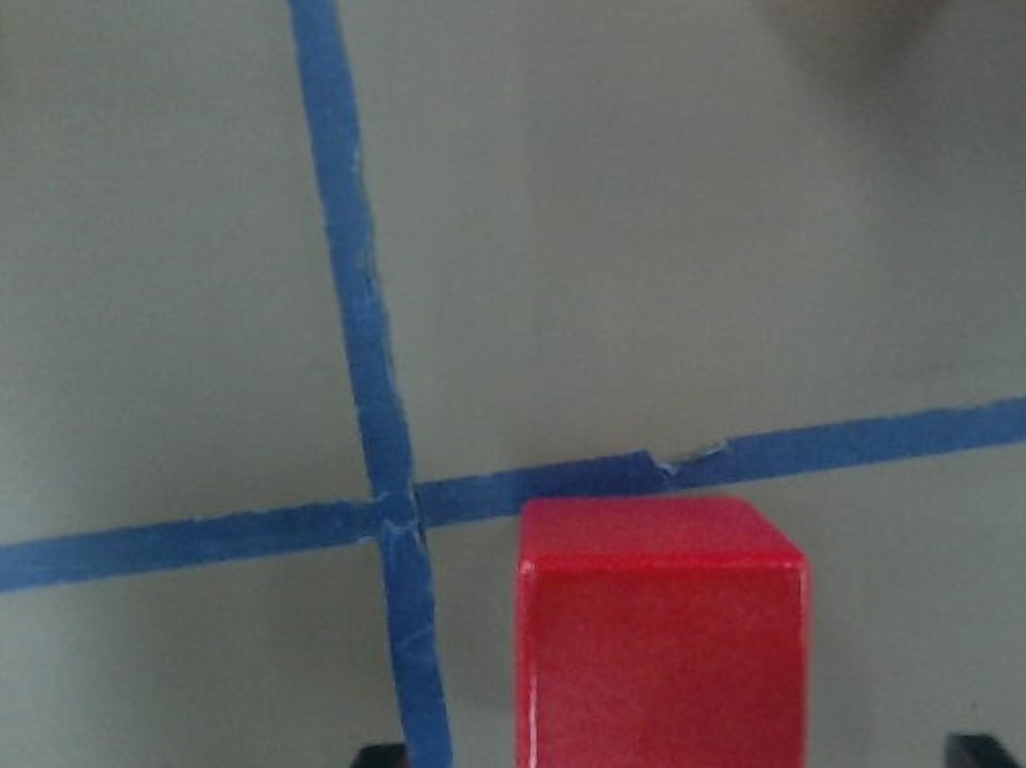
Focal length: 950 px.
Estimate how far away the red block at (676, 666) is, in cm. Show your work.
True size ≈ 4.7 cm
Edges: (519, 666), (805, 666)
Size in the image = 805 - 519 = 286 px
Depth = focal length * true size / size in the image = 950 * 4.7 / 286 = 15.6 cm
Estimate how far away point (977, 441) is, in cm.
20.4
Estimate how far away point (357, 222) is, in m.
0.190
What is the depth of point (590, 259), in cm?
19.4
